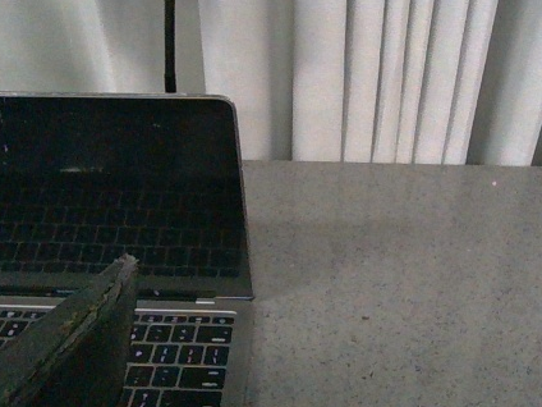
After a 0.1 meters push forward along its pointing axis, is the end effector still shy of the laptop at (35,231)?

yes

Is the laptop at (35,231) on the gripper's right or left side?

Left for the laptop at (35,231).

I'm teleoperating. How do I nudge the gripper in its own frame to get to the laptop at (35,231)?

Move the gripper 0.203 meters to the left, 0.164 meters down and 0.219 meters forward.

